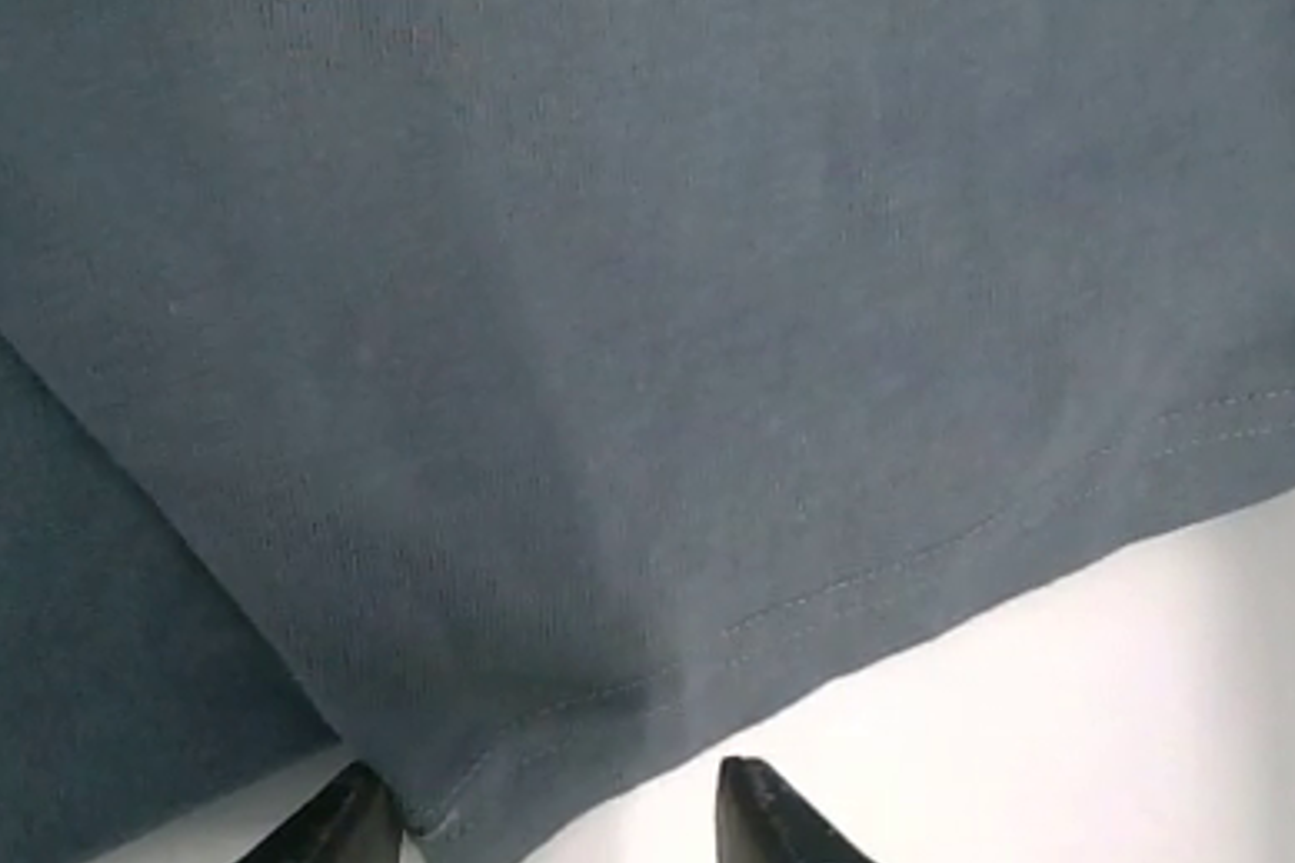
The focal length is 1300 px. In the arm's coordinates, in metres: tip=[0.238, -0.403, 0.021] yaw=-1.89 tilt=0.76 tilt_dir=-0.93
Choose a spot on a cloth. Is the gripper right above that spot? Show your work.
Cloth: pixel (141, 314)
Spot straight below the gripper: (542, 765)
Gap right in the picture ≈ -0.039 m
Gap up in the picture ≈ 0.051 m
Picture right, in the arm's axes = (cos(yaw), sin(yaw)) = (cos(-1.89), sin(-1.89)) = (-0.314, -0.949)
Picture up, in the arm's axes = (-sin(yaw), cos(yaw)) = (0.949, -0.314)
Move = gap right * picture right + gap up * picture up = -0.039 * (-0.314, -0.949) + 0.051 * (0.949, -0.314) = (0.061, 0.021) m
Goal = tip + move = (0.238, -0.403) + (0.061, 0.021) = (0.299, -0.382) m
Distance to move = sqrt(0.061^2 + 0.021^2) = 0.065 m
Lined up (within 0.02 m)? 0.065 >= 0.02, so no
